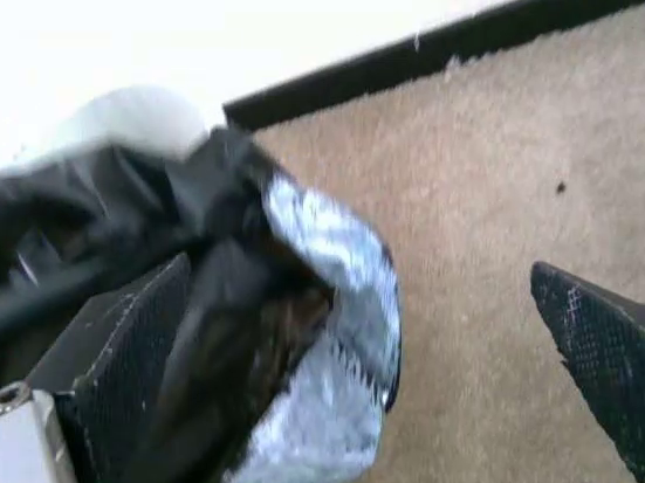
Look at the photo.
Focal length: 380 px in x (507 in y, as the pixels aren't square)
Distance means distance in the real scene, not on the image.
straight-line distance pixel (x=628, y=254) to pixel (x=139, y=129): 45.5cm.
straight-line distance pixel (x=108, y=453) to pixel (x=241, y=90): 59.2cm.
straight-line distance pixel (x=450, y=433) to pixel (x=521, y=138): 29.1cm.
